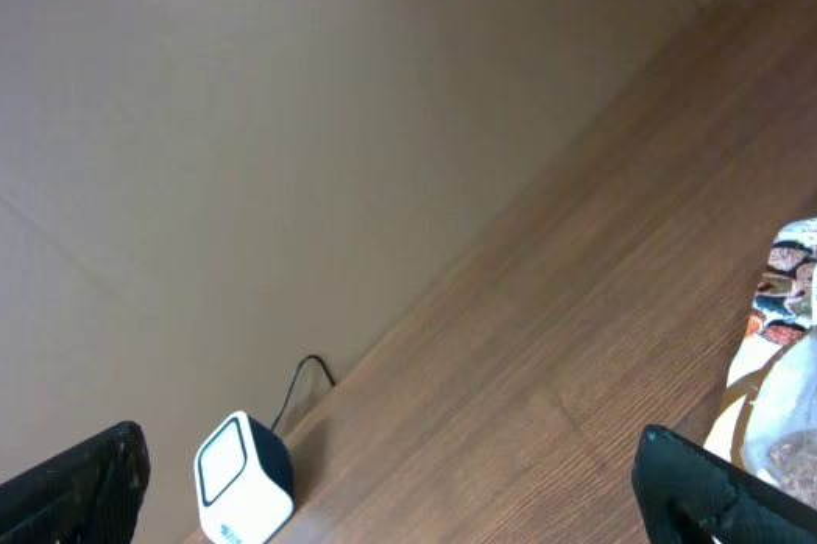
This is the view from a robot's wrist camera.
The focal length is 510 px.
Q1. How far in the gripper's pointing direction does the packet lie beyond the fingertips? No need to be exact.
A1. Approx. 90 mm.

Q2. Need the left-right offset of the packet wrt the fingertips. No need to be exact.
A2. 171 mm to the right to line up with the packet.

